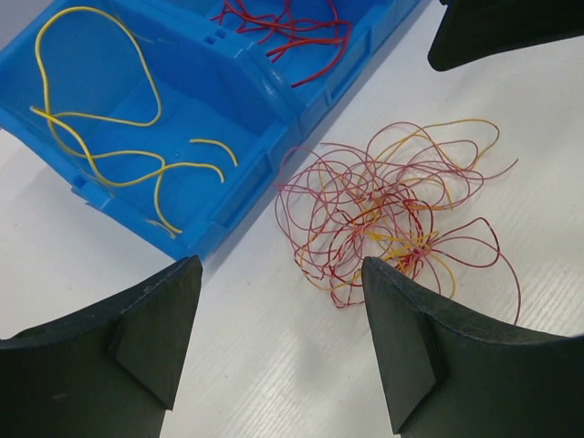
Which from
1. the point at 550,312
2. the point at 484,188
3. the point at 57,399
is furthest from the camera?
the point at 484,188

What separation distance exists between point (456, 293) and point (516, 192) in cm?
10.3

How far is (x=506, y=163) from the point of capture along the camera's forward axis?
30.9 centimetres

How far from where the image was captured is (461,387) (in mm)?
65

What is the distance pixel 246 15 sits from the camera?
16.33 inches

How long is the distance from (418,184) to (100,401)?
0.965 ft

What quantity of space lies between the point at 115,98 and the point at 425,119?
1.096 feet

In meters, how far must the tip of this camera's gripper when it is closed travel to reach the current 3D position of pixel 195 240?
0.14

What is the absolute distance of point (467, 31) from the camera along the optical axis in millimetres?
168

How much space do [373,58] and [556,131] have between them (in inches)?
7.28

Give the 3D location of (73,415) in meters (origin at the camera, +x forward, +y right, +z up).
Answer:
(0.068, -0.043, -0.037)

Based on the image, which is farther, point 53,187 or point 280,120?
point 53,187

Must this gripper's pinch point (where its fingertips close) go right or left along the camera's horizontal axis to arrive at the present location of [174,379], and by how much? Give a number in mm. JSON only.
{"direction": "left", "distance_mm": 35}

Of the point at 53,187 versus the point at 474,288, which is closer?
the point at 474,288

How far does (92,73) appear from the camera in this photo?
365 mm

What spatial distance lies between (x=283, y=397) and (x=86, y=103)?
13.88 inches

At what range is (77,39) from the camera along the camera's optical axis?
337mm

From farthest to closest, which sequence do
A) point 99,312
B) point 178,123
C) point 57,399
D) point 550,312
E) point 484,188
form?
point 178,123 > point 484,188 > point 550,312 > point 99,312 > point 57,399

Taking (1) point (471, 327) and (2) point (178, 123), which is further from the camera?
(2) point (178, 123)

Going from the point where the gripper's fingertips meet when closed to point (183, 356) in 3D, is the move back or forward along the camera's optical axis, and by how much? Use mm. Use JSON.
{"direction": "back", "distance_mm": 19}

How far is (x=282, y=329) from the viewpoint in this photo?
0.961 ft

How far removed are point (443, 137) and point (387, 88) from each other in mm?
77

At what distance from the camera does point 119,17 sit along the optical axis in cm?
32.9

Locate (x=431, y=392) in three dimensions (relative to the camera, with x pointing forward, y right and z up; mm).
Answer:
(79, 30, -38)

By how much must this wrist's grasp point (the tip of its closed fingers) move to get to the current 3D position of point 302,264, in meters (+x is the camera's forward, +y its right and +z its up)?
(0.160, 0.013, -0.018)

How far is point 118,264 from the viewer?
0.34m

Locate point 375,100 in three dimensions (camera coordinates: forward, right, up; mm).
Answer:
(355, 81, 123)
